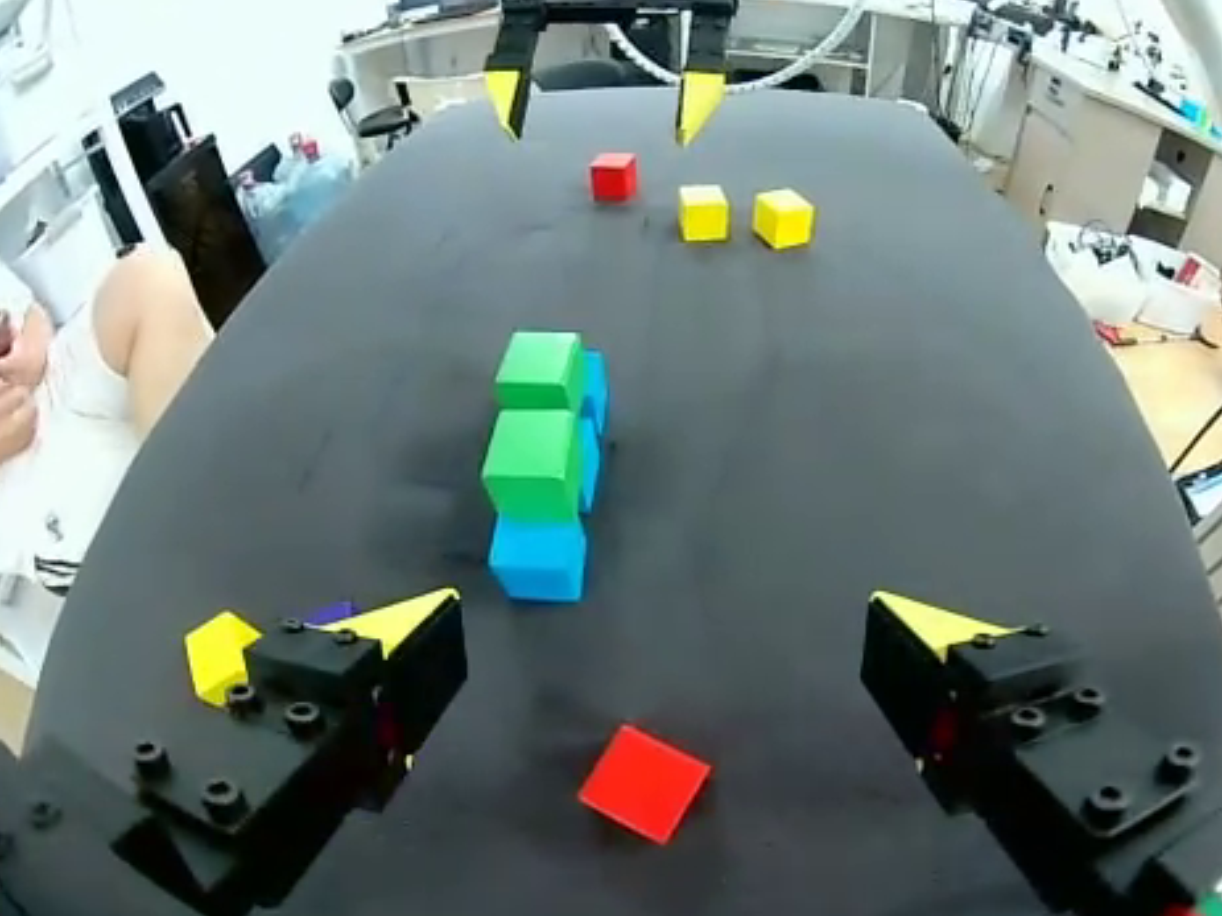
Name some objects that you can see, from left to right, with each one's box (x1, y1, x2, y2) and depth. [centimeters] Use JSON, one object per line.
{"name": "black office chair", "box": [327, 77, 420, 153], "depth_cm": 193.4}
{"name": "green cube", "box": [483, 409, 583, 523], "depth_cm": 18.5}
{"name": "blue cube", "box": [488, 517, 586, 602], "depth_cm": 19.1}
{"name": "green cube", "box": [496, 330, 586, 414], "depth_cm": 21.7}
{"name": "black office chair", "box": [533, 58, 657, 92], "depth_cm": 147.8}
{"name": "red cube", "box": [578, 726, 710, 845], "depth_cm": 13.8}
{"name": "blue cube", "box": [581, 348, 610, 433], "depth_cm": 25.3}
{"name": "red cube", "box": [591, 153, 639, 203], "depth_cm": 42.1}
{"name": "yellow cube", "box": [678, 185, 731, 243], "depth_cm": 37.1}
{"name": "yellow cube", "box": [752, 190, 816, 251], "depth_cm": 36.1}
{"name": "white storage bin", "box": [1045, 222, 1145, 325], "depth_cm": 139.2}

